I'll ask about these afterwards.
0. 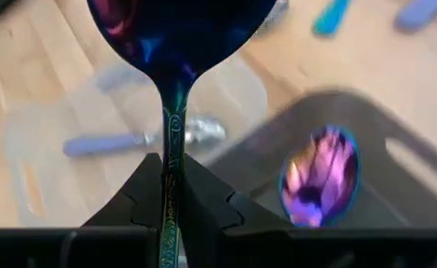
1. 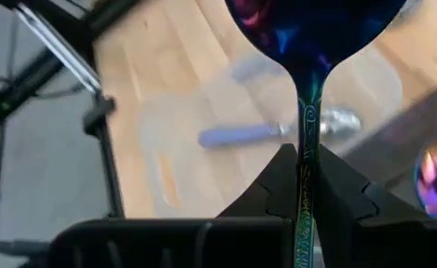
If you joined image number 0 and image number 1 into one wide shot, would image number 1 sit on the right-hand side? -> No.
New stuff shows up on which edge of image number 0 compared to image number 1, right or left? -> Right.
